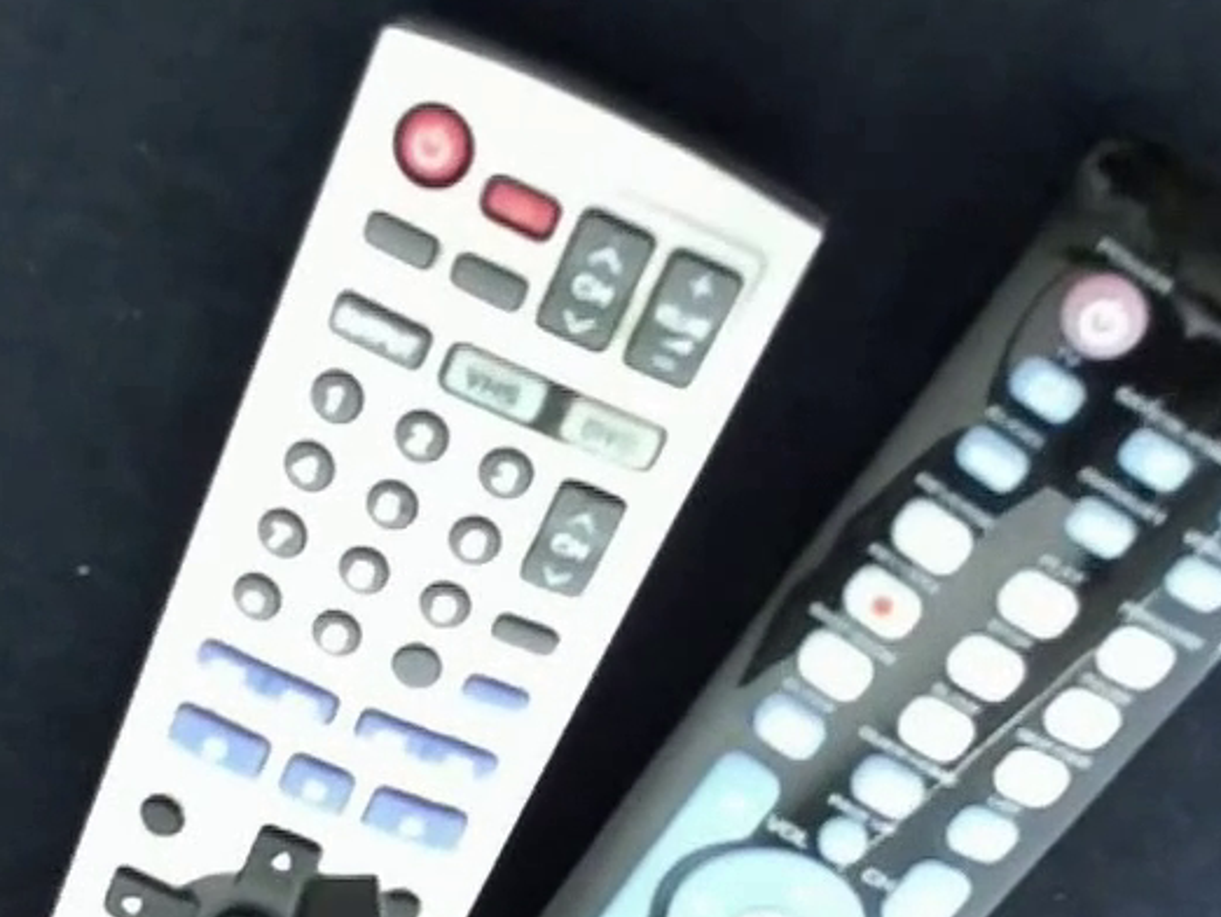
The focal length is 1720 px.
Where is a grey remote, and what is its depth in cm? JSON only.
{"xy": [377, 614], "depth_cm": 20.5}
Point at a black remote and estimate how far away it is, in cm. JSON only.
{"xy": [925, 726], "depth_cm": 20.1}
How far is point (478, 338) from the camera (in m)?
0.187
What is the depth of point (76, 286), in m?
0.195
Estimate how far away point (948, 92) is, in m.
0.194
